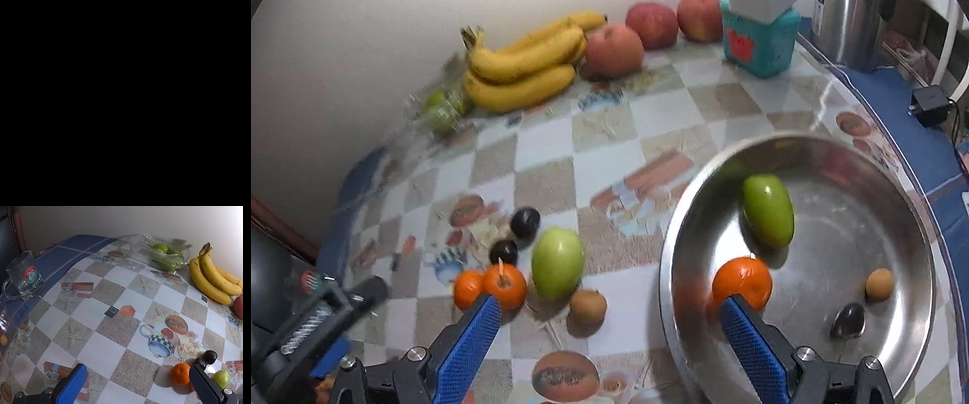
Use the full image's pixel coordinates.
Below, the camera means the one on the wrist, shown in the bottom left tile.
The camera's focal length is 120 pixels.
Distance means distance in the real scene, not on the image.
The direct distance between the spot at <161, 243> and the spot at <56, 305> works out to 0.372 metres.
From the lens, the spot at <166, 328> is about 0.221 metres away.
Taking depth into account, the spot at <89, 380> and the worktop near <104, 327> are 0.098 metres apart.
